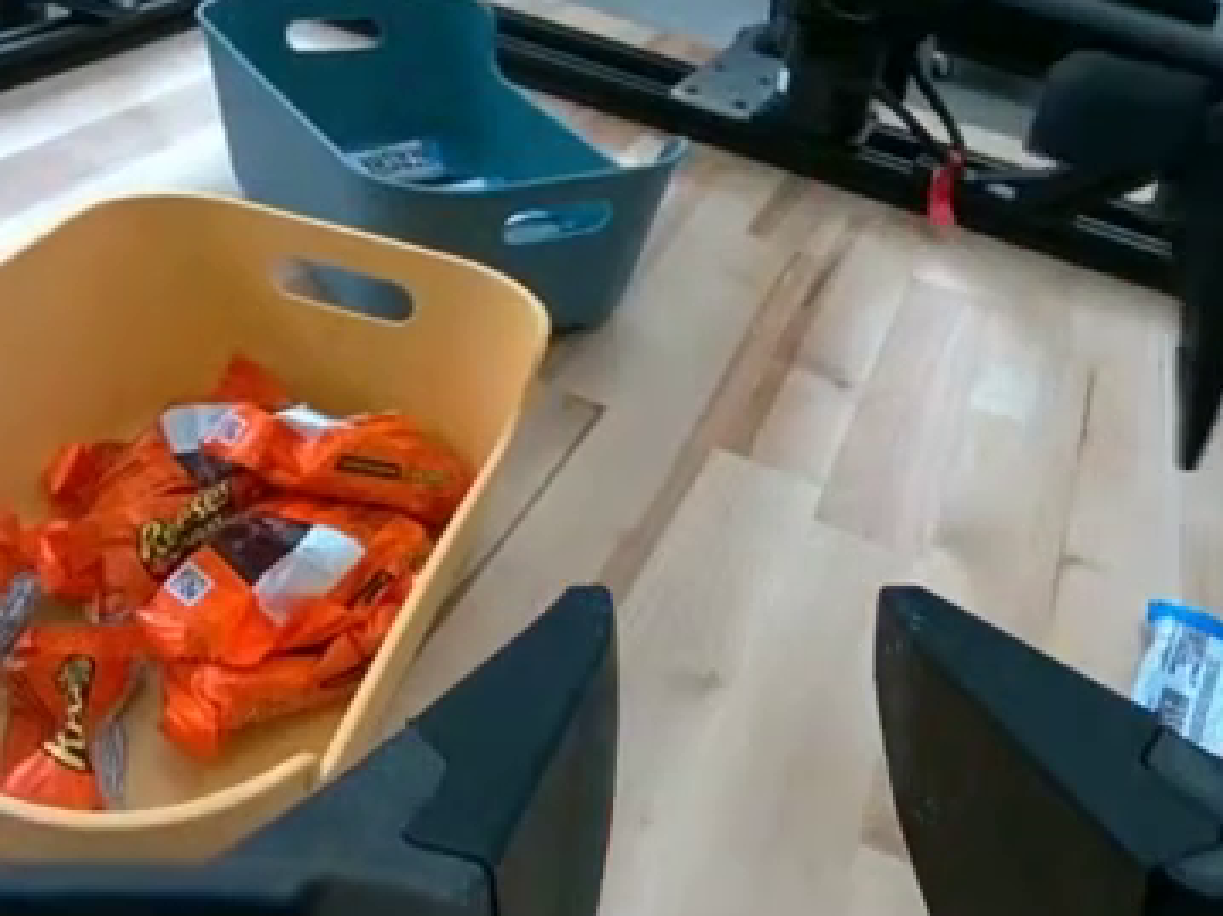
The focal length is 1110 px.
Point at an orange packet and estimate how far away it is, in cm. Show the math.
Pixel: (311, 560)
Endpoints: (153, 652), (396, 514)
Apparent span = √((396 − 153)² + (652 − 514)²) = 279 px
Physical span ≈ 7.2 cm
Distance = focal length × physical span / apparent span = 1110 × 7.2 / 279 = 28.6 cm
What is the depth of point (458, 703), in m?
0.079
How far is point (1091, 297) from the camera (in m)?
0.584
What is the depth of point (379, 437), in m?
0.317
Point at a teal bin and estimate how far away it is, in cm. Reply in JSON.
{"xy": [386, 137], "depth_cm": 55.3}
